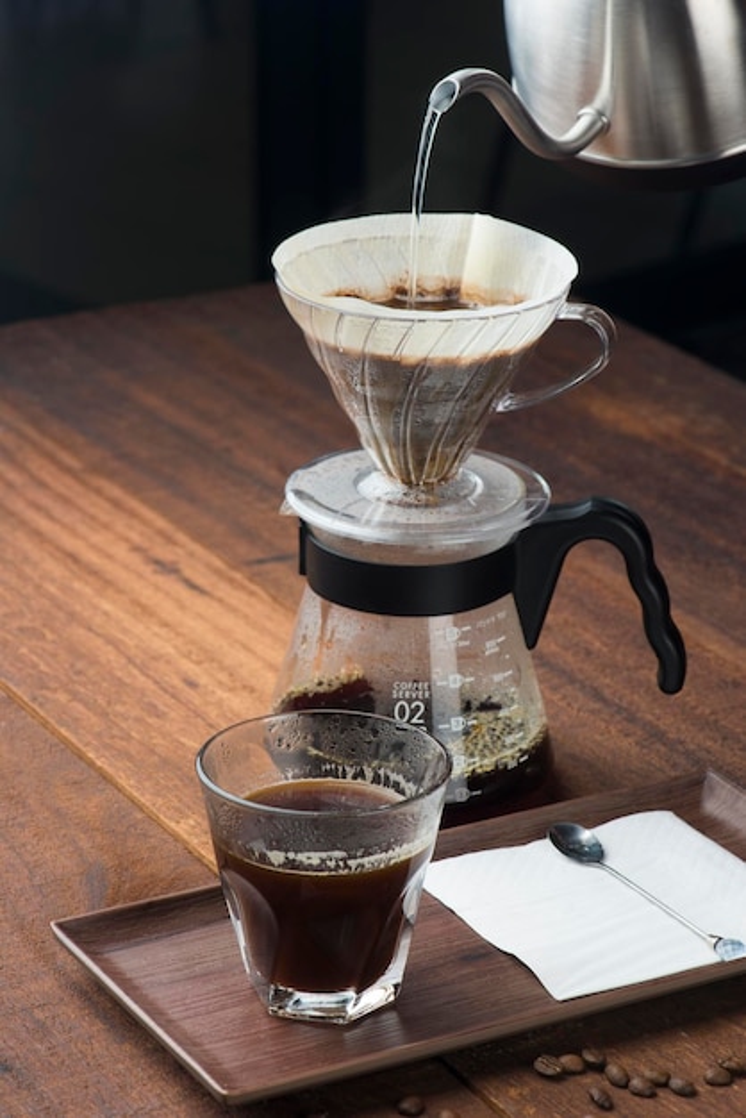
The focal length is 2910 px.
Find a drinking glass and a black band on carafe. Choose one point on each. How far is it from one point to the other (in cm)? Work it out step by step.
Drinking glass: pixel (322, 852), depth ≈ 101.1 cm
Black band on carafe: pixel (406, 581), depth ≈ 114.8 cm
Difference across the image ≈ 9.8 cm
Depth difference = 114.8 - 101.1 = 13.7 cm
Straight-line distance = √(difference across the image² + depth difference²) = √(9.8² + 13.7²) = 16.8 cm
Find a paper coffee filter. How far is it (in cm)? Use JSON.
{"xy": [441, 263], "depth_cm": 119.8}
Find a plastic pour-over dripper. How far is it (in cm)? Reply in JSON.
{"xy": [423, 347], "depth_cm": 111.6}
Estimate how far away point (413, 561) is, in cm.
114.8
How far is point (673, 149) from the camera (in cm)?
120.8
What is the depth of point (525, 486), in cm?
118.7
